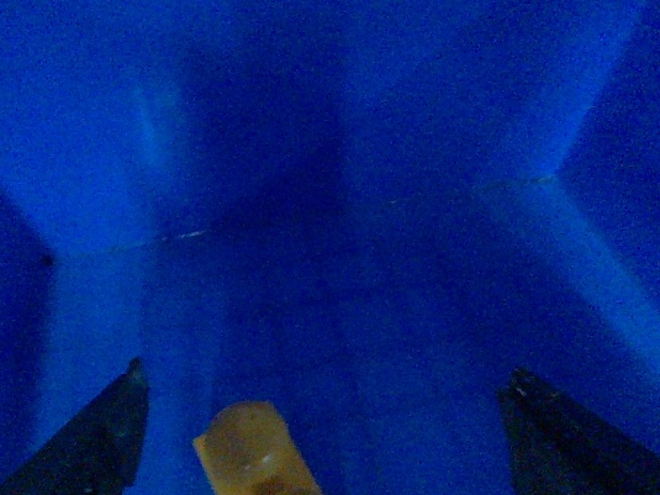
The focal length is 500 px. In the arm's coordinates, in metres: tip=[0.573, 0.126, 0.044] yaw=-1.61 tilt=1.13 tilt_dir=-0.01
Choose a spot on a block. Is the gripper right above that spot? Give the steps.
Block: at (272, 494)
Where the gripper would land: (324, 476)
Error right in the picture ≈ -0.016 m
Error up in the picture ≈ -0.007 m
Picture right, in the arm's axes = (cos(yaw), sin(yaw)) = (cos(-1.61), sin(-1.61)) = (-0.039, -0.999)
Picture up, in the arm's axes = (-sin(yaw), cos(yaw)) = (0.999, -0.039)
Move = error right * picture right + error up * picture up = -0.016 * (-0.039, -0.999) + (-0.007) * (0.999, -0.039) = (-0.006, 0.016) m
Goal = tip + move = (0.573, 0.126) + (-0.006, 0.016) = (0.567, 0.142) m
Length of the move = sqrt((-0.006)^2 + 0.016^2) = 0.017 m
Lined up (within 0.02 m)? 0.017 < 0.02, so yes
